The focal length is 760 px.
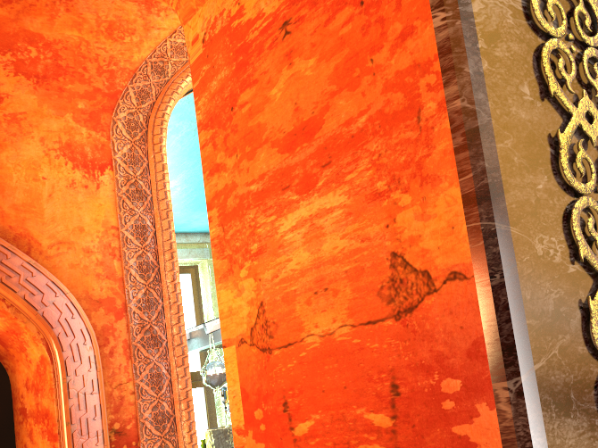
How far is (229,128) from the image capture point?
2193 millimetres

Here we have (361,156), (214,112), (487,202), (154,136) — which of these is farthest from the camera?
(154,136)

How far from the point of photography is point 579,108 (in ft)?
5.05

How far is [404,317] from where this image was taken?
60.2 inches

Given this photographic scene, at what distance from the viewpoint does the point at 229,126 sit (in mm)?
2193

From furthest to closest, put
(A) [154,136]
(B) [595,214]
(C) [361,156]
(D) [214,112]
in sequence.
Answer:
(A) [154,136] → (D) [214,112] → (C) [361,156] → (B) [595,214]

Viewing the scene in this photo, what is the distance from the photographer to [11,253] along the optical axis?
407 centimetres

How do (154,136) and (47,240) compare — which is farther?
(154,136)

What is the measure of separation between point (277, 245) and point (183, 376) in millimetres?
2492

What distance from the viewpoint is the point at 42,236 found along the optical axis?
13.8 ft

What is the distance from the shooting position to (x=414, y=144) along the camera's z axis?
151 centimetres

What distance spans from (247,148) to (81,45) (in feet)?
9.19

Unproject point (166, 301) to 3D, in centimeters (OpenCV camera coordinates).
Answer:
(-71, 43, 438)

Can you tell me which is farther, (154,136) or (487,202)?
(154,136)

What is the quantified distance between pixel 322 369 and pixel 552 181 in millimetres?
696

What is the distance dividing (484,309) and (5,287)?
318cm

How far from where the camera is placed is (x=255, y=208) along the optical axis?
6.77 feet

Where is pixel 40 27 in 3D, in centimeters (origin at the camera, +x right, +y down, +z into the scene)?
(-138, -105, 449)

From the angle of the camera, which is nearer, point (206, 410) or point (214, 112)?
point (214, 112)

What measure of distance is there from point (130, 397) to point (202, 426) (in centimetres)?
877

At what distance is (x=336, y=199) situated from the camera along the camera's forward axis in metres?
1.74

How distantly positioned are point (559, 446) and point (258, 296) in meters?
0.97

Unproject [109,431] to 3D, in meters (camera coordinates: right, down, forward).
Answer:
(-0.94, 1.07, 4.09)
